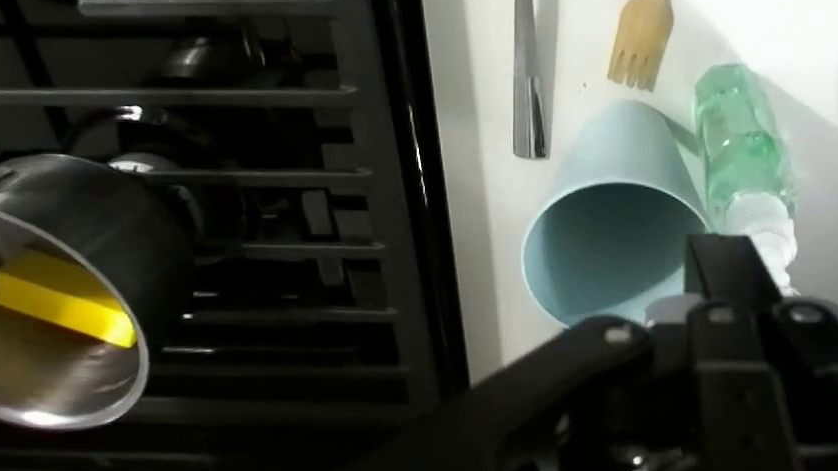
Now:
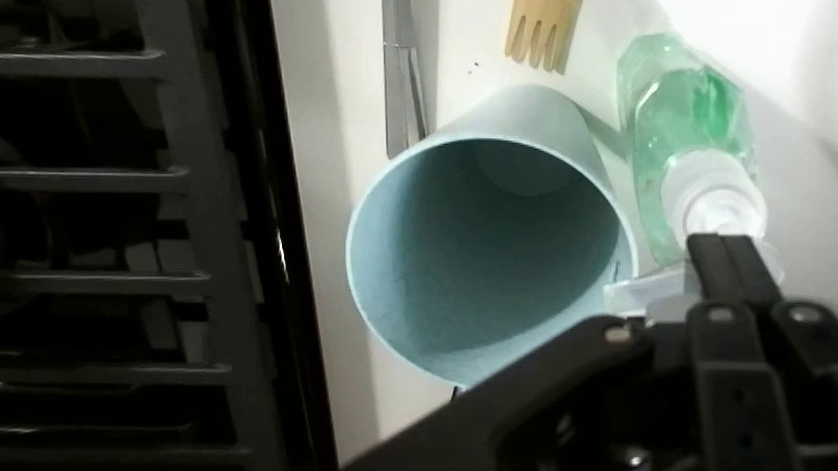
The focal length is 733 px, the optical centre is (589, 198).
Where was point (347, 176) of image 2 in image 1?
[482, 168]
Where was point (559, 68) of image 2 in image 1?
[649, 87]
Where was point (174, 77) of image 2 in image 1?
[363, 105]
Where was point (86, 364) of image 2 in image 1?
[285, 307]
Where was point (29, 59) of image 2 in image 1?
[255, 94]
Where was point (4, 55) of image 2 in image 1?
[240, 93]
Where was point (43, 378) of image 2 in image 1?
[253, 316]
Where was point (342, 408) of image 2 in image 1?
[474, 338]
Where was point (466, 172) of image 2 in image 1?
hidden
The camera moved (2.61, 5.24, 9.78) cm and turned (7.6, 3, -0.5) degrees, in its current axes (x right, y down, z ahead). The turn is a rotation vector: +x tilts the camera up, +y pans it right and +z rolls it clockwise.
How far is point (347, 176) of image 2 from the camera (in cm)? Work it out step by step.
Same point in image 1: (482, 168)
Lens distortion: small
With the camera's turn undone = (482, 168) rotated by (-7.6, -3, 0.5) degrees = (442, 265)
Shift in x = 442 - 347 = 95 px
Pixels from centre = 442 - 589 = -147 px
Depth = (focal length * move right - pixels from centre * move ahead) / shift = (733 * 2.61 - (-147) * 9.78) / 95 = (1913.13 - (-1437.66)) / 95 = 3350.79 / 95 = 35.3 cm
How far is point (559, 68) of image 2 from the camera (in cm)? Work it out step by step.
Same point in image 1: (649, 87)
Lens distortion: small
With the camera's turn undone = (649, 87) rotated by (-7.6, -3, 0.5) degrees = (611, 186)
Shift in y = 186 - 68 = 118 px
Pixels from centre = 186 - 198 = -12 px
Depth = (focal length * move down - pixels from centre * move ahead) / shift = (733 * 5.24 - (-12) * 9.78) / 118 = (3840.92 - (-117.36)) / 118 = 3958.28 / 118 = 33.5 cm
